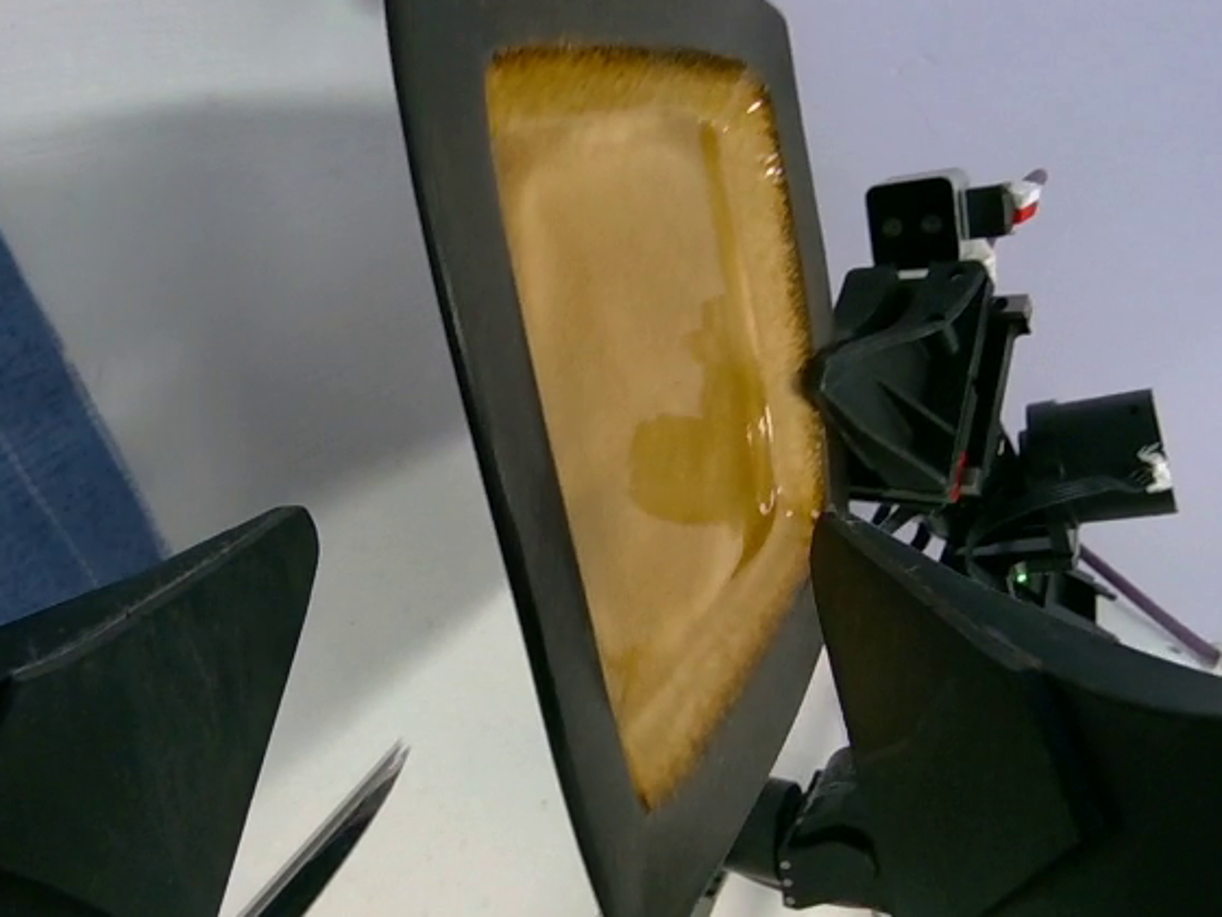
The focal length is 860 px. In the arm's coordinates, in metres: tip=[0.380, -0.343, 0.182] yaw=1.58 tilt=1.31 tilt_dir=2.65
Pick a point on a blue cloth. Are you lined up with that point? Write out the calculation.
Blue cloth: pixel (25, 512)
Where the gripper would land if lowered vertically: (562, 527)
Gap right in the image ≈ -0.012 m
Gap up in the image ≈ 0.004 m
Image right, in the arm's axes = (cos(yaw), sin(yaw)) = (cos(1.58), sin(1.58)) = (-0.009, 1.000)
Image up, in the arm's axes = (-sin(yaw), cos(yaw)) = (-1.000, -0.009)
Move = gap right × image right + gap up × image up = -0.012 × (-0.009, 1.000) + 0.004 × (-1.000, -0.009) = (-0.004, -0.012) m
Goal = tip + move = (0.380, -0.343) + (-0.004, -0.012) = (0.376, -0.355) m
Length of the move = √((-0.004)² + (-0.012)²) = 0.013 m
Lined up (within 0.02 m)? 0.013 < 0.02, so yes
